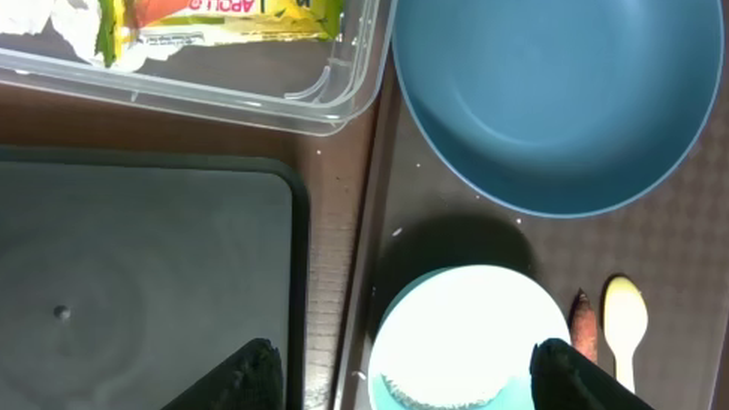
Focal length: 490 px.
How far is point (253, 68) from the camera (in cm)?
27.9
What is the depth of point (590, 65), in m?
0.322
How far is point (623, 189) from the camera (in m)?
0.287
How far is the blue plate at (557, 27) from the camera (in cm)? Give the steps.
True span ~ 19.2 cm
Edge pixels: (398, 69), (720, 69)
Span in pixels = 720 - 398 = 322 px
Distance from the camera = focal length * true span / span in pixels = 490 * 19.2 / 322 = 29.2 cm
